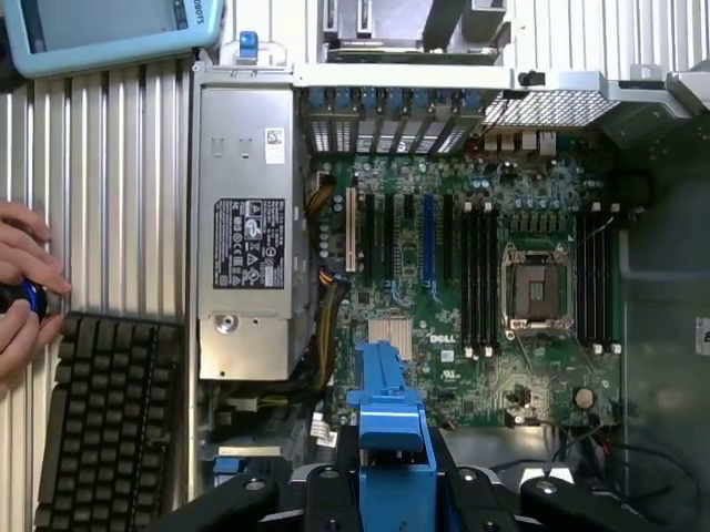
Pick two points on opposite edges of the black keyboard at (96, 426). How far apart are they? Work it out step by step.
Actual span ≈ 12.5 cm
Endpoints: (49, 420), (174, 437)
Span in pixels = √((174 − 49)² + (437 − 420)²) = 126 px
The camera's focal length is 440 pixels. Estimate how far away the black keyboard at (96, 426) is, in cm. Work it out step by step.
Distance = focal length × actual span / span in pixels = 440 × 12.5 / 126 = 43.7 cm
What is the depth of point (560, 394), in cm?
46.4
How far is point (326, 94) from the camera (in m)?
0.334
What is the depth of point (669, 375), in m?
0.400
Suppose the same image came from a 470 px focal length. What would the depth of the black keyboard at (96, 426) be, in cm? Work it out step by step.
Distance = focal length × actual span / span in pixels = 470 × 12.5 / 126 = 46.6 cm
